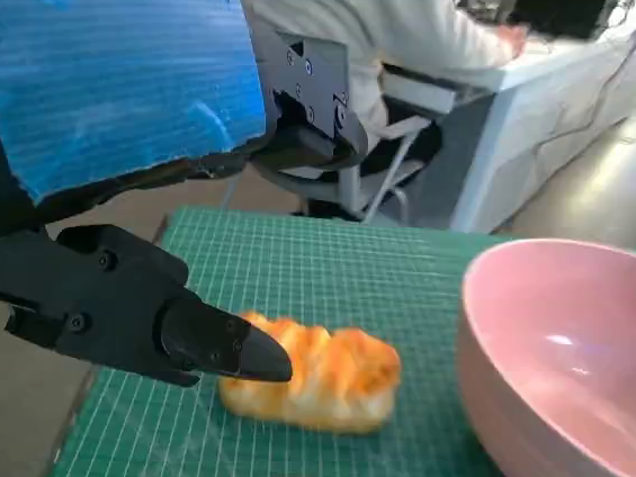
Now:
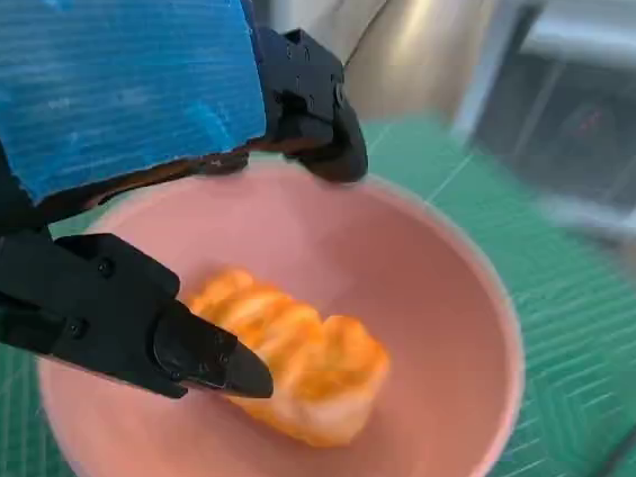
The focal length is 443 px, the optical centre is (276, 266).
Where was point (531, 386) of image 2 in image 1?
out of view
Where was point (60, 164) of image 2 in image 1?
on the gripper
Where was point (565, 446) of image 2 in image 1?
out of view
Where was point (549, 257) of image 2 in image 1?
out of view
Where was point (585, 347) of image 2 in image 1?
out of view
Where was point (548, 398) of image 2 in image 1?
out of view
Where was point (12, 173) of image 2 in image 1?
on the gripper
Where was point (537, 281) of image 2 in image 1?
out of view
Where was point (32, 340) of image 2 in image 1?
on the gripper
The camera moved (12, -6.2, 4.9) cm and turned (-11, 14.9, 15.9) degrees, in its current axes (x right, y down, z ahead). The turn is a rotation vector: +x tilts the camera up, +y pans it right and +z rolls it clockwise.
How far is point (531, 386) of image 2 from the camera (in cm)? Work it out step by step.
Match in image 1: out of view, so can't triangulate
Depth by eye ≈ 28.5 cm
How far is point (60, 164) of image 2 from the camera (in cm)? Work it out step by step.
Match in image 1: it moves with the camera, so can't triangulate
Depth by eye ≈ 5.6 cm
